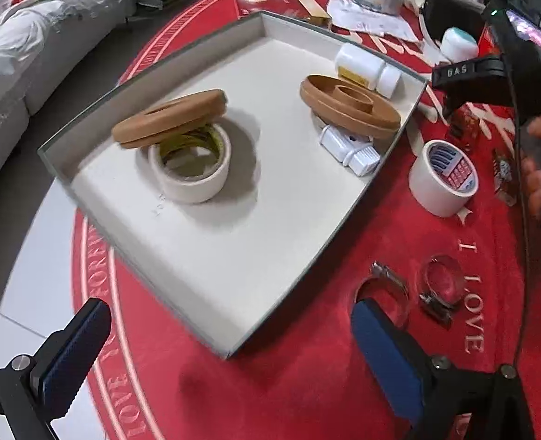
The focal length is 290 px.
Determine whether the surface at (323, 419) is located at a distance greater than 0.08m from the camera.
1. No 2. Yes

2

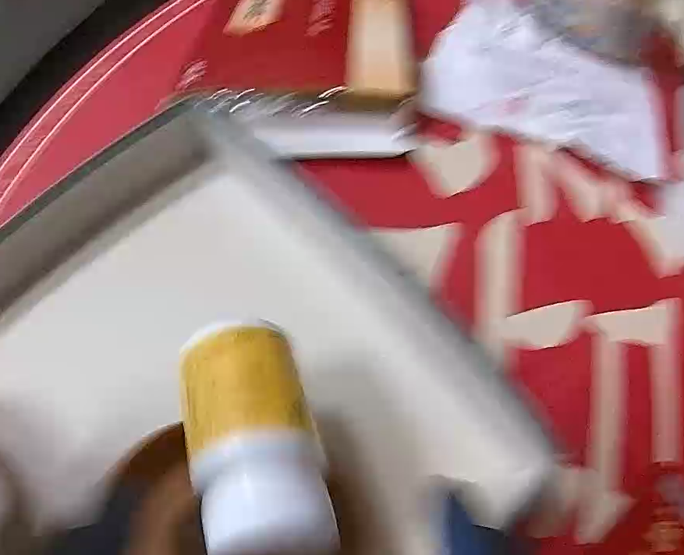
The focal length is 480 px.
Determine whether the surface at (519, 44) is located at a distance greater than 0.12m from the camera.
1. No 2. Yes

2

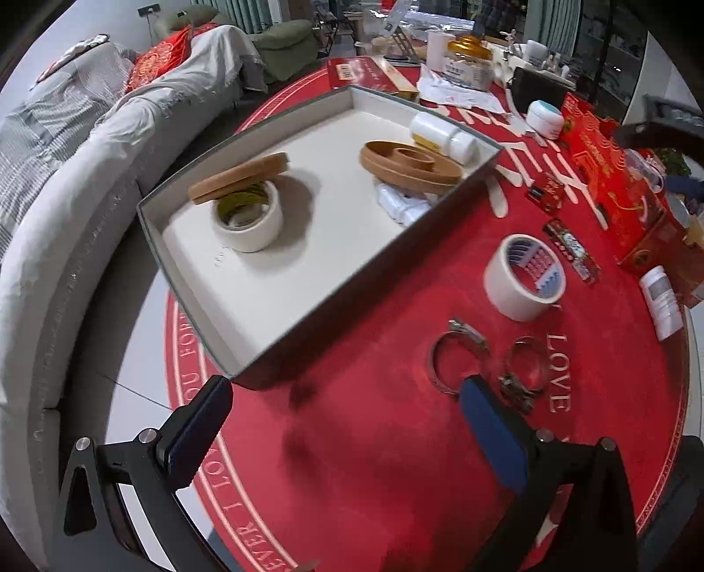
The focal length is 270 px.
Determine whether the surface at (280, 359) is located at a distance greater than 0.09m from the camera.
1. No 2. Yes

2

